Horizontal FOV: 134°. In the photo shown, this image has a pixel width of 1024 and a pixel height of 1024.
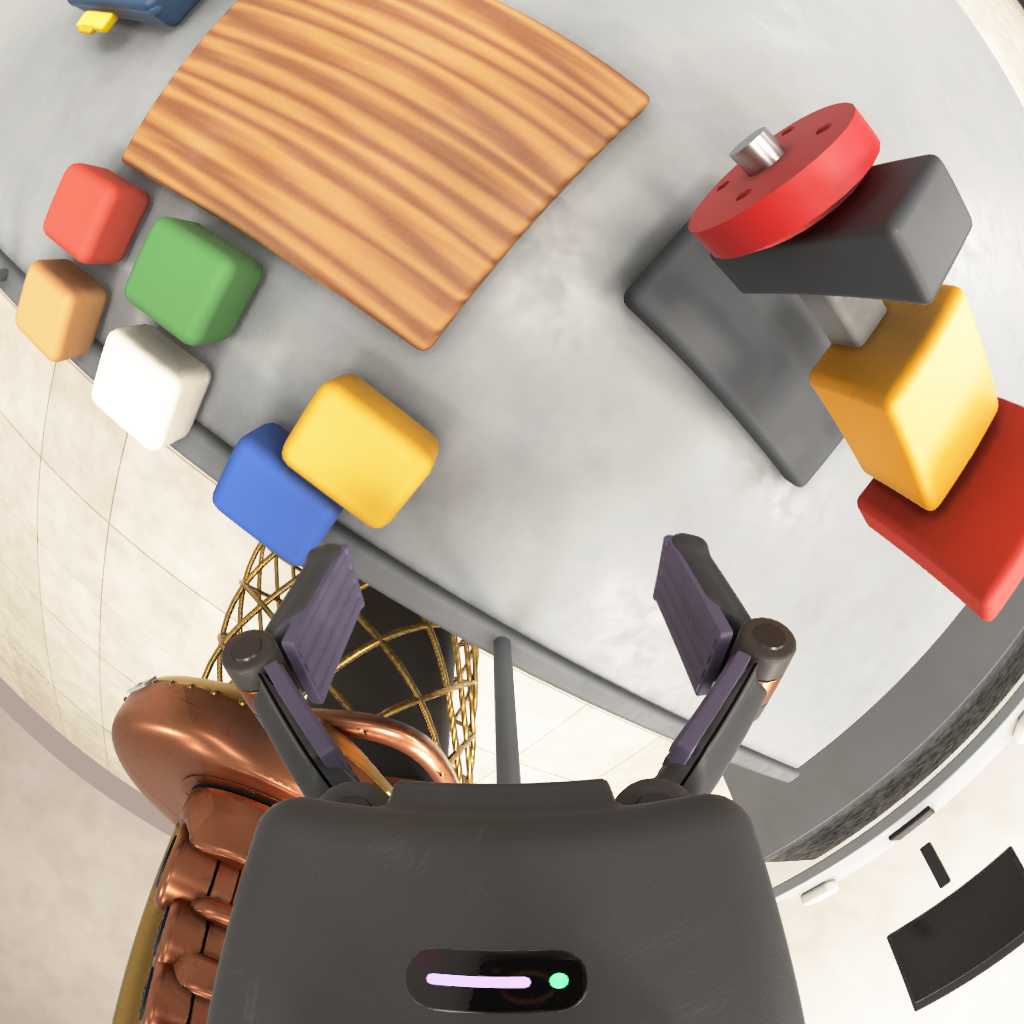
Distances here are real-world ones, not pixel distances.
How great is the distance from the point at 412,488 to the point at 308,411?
0.073 meters

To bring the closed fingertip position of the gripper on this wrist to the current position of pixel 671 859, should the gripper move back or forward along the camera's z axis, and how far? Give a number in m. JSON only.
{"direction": "back", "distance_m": 0.097}

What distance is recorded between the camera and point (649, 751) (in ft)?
6.058

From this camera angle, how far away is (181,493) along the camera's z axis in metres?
1.179

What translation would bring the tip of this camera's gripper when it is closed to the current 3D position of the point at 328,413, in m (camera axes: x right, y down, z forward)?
(-0.096, -0.071, 0.082)

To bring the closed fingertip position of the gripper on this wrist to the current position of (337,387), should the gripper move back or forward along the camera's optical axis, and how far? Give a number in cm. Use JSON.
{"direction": "forward", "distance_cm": 8.1}

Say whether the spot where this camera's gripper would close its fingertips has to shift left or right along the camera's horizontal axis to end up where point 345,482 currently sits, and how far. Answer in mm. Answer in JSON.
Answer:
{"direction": "left", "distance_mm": 92}

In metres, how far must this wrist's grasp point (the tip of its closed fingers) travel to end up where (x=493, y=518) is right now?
0.169

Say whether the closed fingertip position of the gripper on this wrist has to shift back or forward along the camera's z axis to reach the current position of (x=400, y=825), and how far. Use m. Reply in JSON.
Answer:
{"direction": "back", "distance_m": 0.090}

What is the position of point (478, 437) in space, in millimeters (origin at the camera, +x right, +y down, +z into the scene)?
(-21, -48, 279)

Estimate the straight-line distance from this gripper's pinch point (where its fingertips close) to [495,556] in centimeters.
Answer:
18.2

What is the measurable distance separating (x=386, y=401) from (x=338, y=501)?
6.6 centimetres

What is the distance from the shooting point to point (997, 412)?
0.413 feet

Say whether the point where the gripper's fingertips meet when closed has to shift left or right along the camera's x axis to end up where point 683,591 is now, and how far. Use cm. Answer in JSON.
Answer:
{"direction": "right", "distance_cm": 4.8}

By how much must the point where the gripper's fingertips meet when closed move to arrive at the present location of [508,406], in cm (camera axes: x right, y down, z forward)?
(0.0, -8.5, 13.6)

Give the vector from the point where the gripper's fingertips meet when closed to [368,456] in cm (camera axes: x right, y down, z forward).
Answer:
(-7.6, -4.9, 9.3)

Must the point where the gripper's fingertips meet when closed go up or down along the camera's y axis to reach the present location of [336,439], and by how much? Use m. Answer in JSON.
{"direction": "up", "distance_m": 0.058}

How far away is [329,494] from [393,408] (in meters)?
0.063

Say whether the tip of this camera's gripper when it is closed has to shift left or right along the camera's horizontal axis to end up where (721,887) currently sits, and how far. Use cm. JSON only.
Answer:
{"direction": "right", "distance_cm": 2.6}

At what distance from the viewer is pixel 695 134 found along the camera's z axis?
0.193m
